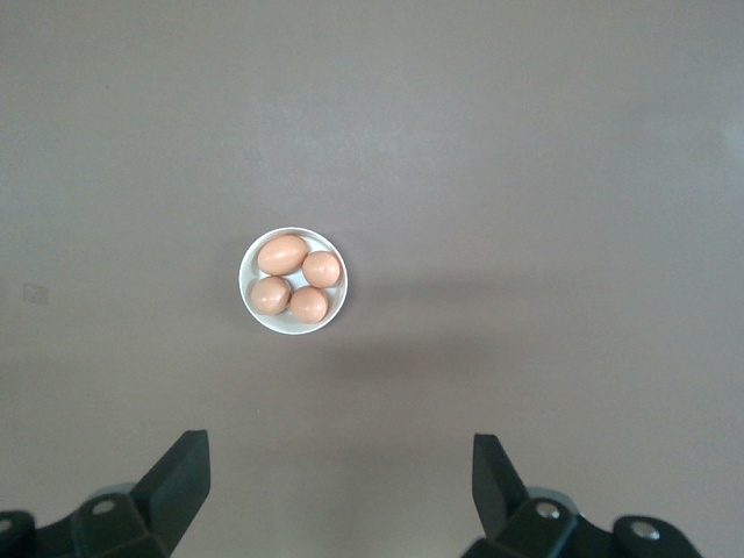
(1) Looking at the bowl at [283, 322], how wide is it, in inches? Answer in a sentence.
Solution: To grasp the bowl at [283, 322], the gripper must open about 4.7 in.
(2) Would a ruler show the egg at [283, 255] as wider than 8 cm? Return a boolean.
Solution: False
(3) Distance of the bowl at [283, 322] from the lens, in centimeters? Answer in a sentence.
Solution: The bowl at [283, 322] lies at roughly 50.8 cm from the camera.
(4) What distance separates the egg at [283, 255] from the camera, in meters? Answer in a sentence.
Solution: The distance between the lens and the egg at [283, 255] is 0.496 m.
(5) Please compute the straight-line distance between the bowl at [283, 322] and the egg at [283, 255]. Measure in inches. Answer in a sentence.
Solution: The actual distance between the bowl at [283, 322] and the egg at [283, 255] is close to 3.0 in.
